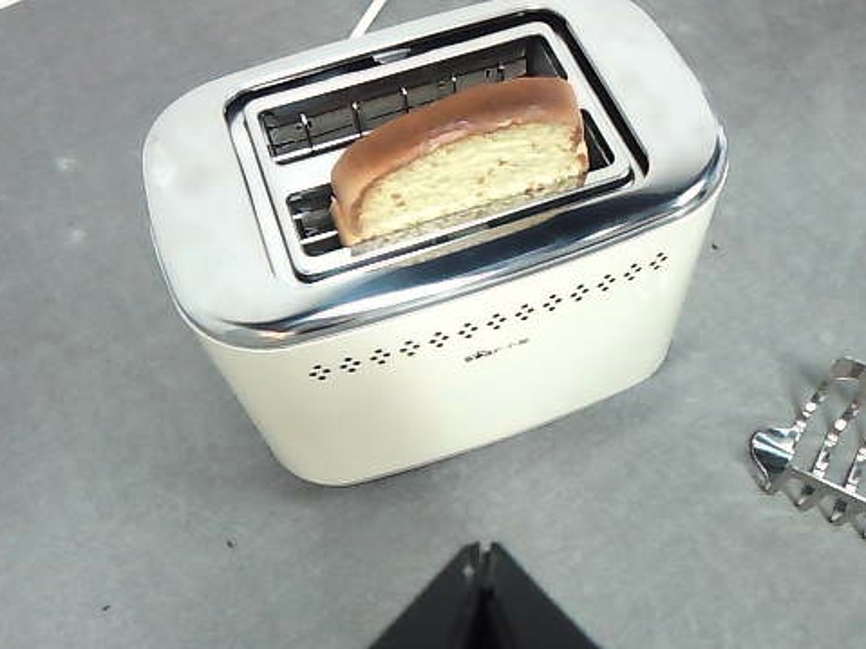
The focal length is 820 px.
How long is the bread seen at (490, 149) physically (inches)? 3.9 inches
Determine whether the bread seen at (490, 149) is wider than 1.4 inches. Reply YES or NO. YES
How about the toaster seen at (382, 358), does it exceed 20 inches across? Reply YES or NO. NO
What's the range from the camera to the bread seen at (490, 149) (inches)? 12.3 inches
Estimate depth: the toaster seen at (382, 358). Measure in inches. 13.8 inches
